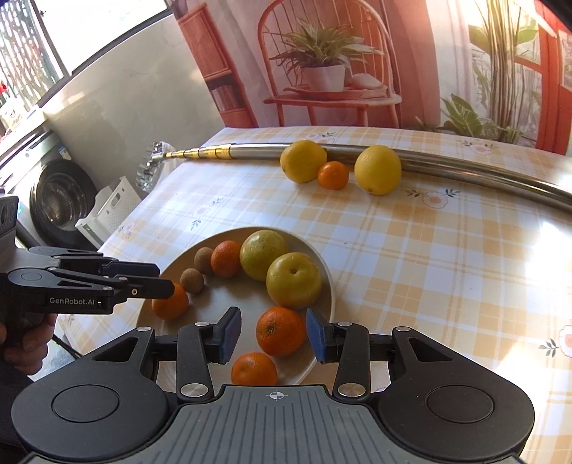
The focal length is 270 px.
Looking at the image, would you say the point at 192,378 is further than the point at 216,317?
No

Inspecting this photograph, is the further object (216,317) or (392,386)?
(216,317)

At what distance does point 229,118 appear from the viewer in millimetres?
989

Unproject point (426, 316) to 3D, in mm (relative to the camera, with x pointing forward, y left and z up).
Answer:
(187, -123, -55)

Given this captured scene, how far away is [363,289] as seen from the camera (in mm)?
225

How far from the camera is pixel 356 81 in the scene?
1.991 ft

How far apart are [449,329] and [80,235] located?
1.421m

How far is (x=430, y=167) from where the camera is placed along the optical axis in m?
0.273

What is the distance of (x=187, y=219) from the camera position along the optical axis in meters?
0.392

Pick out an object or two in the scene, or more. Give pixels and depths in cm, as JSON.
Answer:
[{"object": "small orange", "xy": [333, 175], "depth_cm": 31.0}, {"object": "beige plate", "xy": [329, 286], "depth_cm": 20.5}, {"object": "washing machine", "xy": [57, 200], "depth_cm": 113.2}, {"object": "white crate", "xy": [111, 207], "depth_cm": 104.3}, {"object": "long metal pole", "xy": [465, 167], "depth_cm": 24.7}]

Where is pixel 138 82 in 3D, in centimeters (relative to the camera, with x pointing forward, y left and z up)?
(99.4, 66.4, 81.7)

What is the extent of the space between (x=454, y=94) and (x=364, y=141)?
0.371 metres

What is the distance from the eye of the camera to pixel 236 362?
0.177 m

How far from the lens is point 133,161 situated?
127.7 centimetres

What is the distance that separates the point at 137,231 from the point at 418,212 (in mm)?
431

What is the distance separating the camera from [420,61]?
456 millimetres

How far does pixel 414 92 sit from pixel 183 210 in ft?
2.071

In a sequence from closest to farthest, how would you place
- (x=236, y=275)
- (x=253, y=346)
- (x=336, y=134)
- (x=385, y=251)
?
(x=253, y=346)
(x=385, y=251)
(x=236, y=275)
(x=336, y=134)
